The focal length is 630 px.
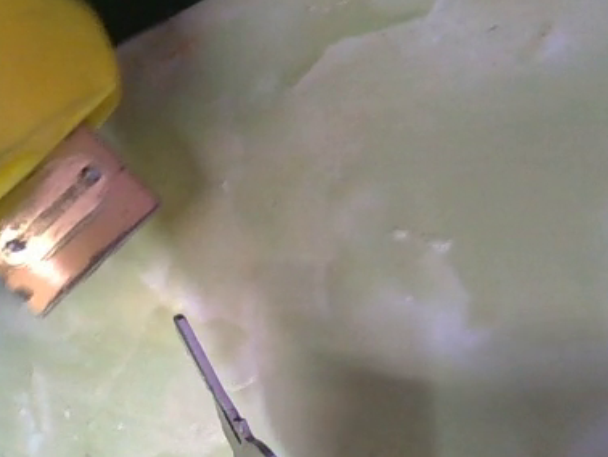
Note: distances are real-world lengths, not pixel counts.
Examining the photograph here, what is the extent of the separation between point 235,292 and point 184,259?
1.5 centimetres

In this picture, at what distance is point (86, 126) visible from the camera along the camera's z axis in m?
0.109

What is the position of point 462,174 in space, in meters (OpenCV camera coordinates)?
(0.024, -0.008, 0.098)

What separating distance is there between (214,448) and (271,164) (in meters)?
0.053

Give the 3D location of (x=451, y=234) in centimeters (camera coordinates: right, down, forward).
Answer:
(2.2, 0.1, 9.7)

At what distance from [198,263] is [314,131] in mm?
34

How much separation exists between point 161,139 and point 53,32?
0.039 meters

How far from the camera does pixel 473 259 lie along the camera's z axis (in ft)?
0.309

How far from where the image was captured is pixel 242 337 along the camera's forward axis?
113 mm

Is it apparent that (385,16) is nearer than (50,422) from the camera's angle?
Yes

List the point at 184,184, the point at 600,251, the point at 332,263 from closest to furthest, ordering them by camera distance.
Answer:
the point at 600,251, the point at 332,263, the point at 184,184

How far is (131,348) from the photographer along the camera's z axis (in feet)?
0.418

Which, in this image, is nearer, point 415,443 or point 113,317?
point 415,443

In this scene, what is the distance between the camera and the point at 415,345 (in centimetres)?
9.6

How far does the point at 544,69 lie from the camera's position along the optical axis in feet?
0.312

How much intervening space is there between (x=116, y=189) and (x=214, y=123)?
0.028 meters

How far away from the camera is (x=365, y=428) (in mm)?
97

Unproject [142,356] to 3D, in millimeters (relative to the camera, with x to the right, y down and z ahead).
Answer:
(-33, 26, 125)

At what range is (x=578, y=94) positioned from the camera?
92 mm

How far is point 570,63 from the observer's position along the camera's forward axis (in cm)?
9.3

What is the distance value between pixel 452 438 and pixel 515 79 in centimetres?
5.4

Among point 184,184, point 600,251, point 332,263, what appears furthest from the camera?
point 184,184

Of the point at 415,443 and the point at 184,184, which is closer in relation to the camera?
the point at 415,443
